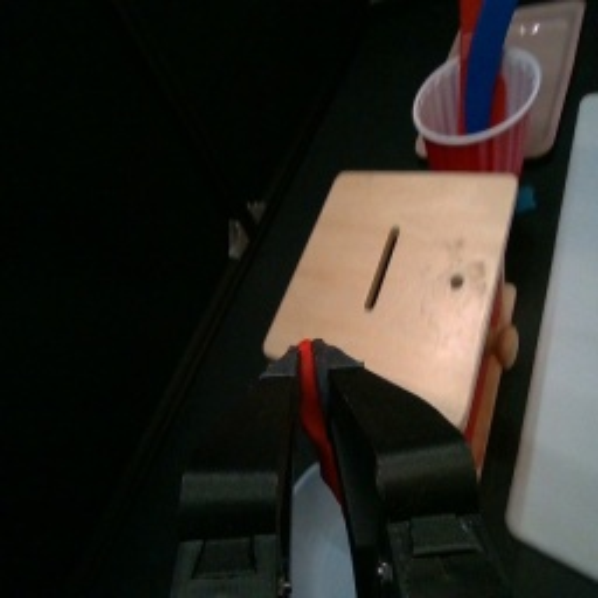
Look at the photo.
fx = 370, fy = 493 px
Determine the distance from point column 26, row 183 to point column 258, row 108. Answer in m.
roughly 0.292 m
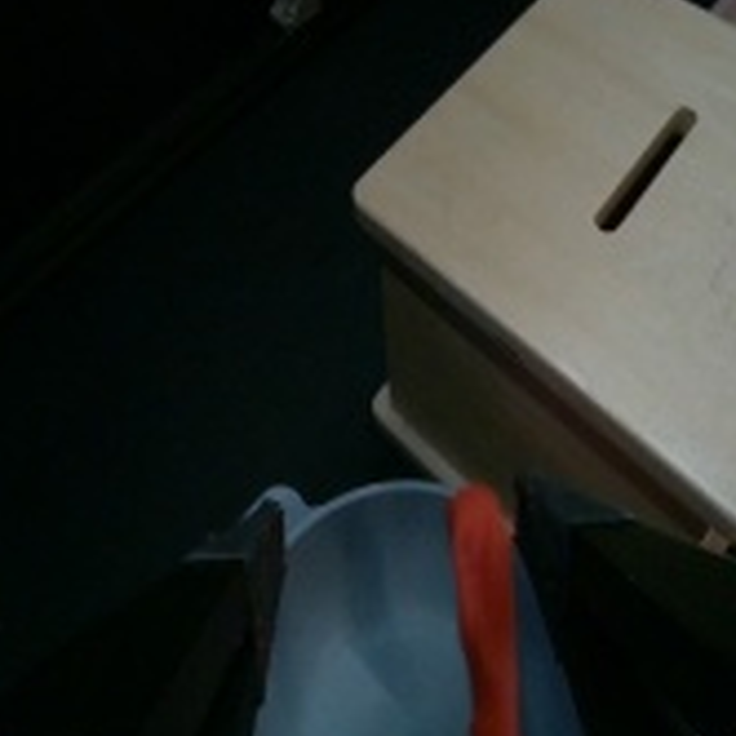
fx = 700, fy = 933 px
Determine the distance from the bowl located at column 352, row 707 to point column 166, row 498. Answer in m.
roughly 0.126 m
